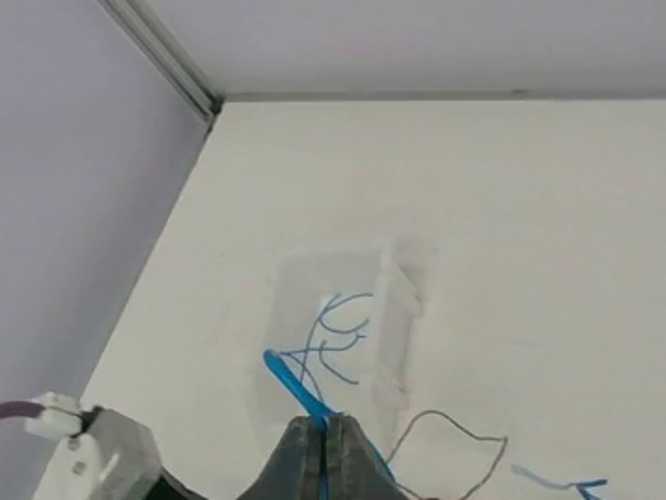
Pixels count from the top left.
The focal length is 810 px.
Q: How far is the spot at (635, 366) from me, looking through this camera? In inches, please.
A: Close to 24.2 inches.
Q: Please report the distance between the lens and the spot at (187, 431). In inches, please.
A: Roughly 30.4 inches from the viewpoint.
Q: The spot at (258, 312) is how far from the camera? In inches, please.
A: 32.2 inches or so.
